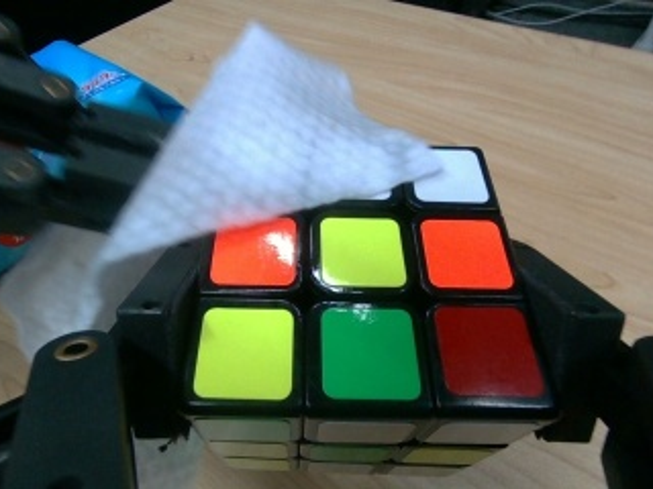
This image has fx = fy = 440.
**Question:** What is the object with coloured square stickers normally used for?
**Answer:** It is a puzzle that people solve by turning its layers until each side is one colour.

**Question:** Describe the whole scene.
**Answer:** A scrambled puzzle cube is held between black gripper parts above a light wood surface. A white textured cloth or wipe, held by another dark mechanical part, hangs over part of the cube. A shiny blue package sits behind on the left, and some pale cables are visible at the top right.

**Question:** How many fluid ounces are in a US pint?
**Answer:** There are 16 US fluid ounces in a US pint.

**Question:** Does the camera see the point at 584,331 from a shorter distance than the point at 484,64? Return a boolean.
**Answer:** true

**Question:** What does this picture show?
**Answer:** It shows black robotic grippers holding a colourful puzzle cube and a white textured wipe over a wooden surface.

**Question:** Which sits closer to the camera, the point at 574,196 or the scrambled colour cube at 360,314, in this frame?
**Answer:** The closer one is the scrambled colour cube at 360,314.

